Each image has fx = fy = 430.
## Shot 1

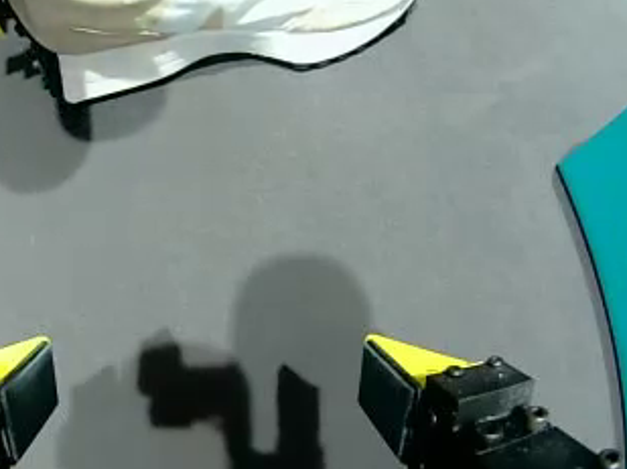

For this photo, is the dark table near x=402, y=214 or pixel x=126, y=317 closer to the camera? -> Pixel x=126, y=317 is the nearer one.
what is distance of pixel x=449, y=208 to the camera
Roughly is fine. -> 0.26 metres.
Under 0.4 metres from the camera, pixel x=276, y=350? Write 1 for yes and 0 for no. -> 1
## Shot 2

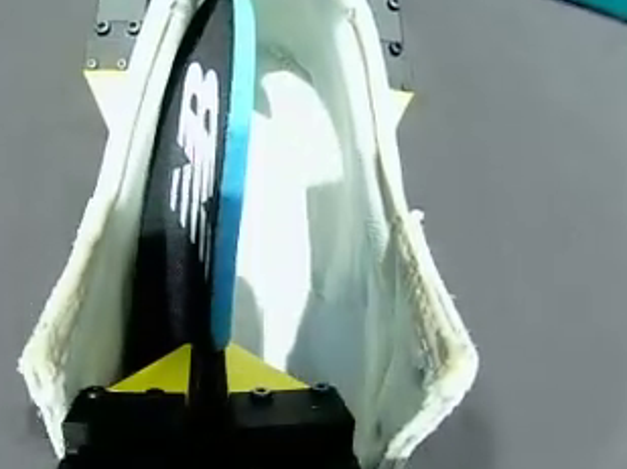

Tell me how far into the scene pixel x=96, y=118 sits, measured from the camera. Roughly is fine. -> I'd say 0.18 metres.
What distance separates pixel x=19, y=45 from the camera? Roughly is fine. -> Depth: 0.18 metres.
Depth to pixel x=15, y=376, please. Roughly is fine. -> Roughly 0.15 metres from the viewpoint.
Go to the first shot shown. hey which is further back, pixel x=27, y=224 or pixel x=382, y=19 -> That's pixel x=382, y=19.
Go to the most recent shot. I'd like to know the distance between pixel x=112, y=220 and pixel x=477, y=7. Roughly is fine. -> About 0.26 metres apart.
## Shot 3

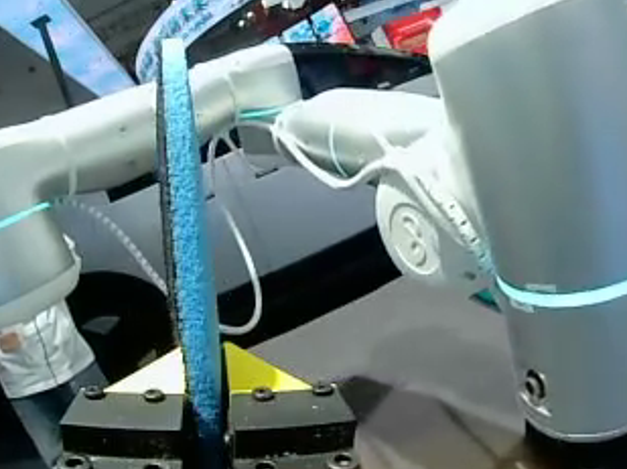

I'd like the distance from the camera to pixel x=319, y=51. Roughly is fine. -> 2.64 metres from the camera.
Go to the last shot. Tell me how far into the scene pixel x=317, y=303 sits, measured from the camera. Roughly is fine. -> Looks like 2.80 metres.
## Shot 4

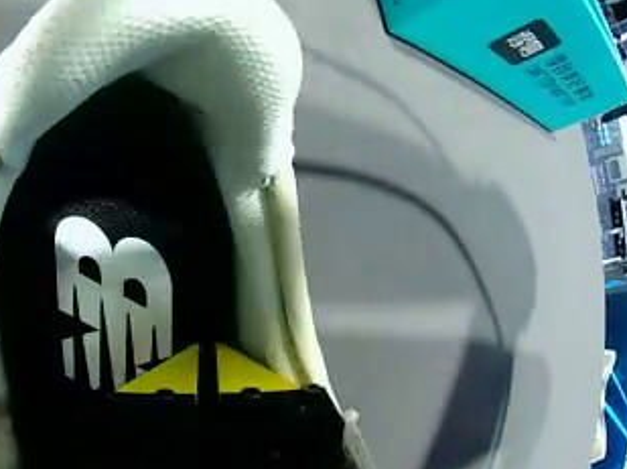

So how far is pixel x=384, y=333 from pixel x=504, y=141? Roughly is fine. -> Around 0.26 metres.
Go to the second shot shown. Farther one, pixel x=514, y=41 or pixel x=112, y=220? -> Pixel x=514, y=41 is the farther one.
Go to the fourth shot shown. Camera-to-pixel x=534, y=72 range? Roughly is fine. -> Roughly 0.35 metres from the viewpoint.
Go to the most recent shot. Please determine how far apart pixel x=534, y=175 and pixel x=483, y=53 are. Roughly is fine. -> Around 0.18 metres.
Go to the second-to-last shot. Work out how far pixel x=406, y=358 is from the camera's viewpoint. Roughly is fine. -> It's about 0.74 metres away.
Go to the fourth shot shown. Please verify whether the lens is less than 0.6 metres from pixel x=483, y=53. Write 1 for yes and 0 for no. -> 1
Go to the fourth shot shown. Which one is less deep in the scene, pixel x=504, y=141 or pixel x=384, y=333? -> Pixel x=384, y=333 is the nearer one.
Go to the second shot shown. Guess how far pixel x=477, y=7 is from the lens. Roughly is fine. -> Pixel x=477, y=7 sits about 0.24 metres away.
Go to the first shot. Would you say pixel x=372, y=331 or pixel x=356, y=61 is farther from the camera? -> I'd go with pixel x=356, y=61.
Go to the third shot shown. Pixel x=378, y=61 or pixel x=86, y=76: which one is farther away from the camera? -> Pixel x=86, y=76 lies farther out.
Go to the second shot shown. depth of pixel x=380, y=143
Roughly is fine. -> Roughly 0.10 metres from the viewpoint.
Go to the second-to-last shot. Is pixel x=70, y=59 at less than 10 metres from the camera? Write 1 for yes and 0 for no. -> 1
